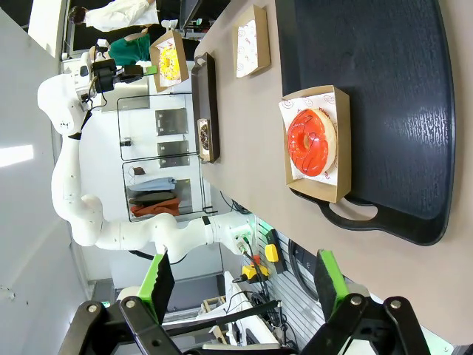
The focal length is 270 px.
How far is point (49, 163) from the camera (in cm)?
304.8
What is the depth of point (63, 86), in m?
0.535
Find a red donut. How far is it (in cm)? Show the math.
Location: (312, 141)
Edges: (311, 110), (311, 176)
Apparent span = 176 - 110 = 66 px
Physical span ≈ 9.0 cm
Depth = focal length × physical span / apparent span = 270 × 9.0 / 66 = 36.8 cm
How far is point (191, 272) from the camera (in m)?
4.533
